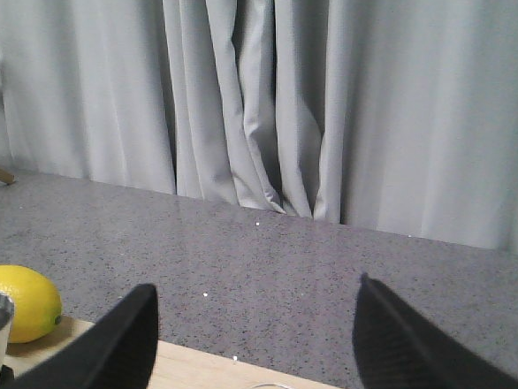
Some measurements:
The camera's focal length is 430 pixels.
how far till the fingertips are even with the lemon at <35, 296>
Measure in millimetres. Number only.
217

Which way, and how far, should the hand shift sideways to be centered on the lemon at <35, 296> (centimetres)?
left by 18.7

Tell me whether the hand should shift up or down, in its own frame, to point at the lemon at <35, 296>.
down

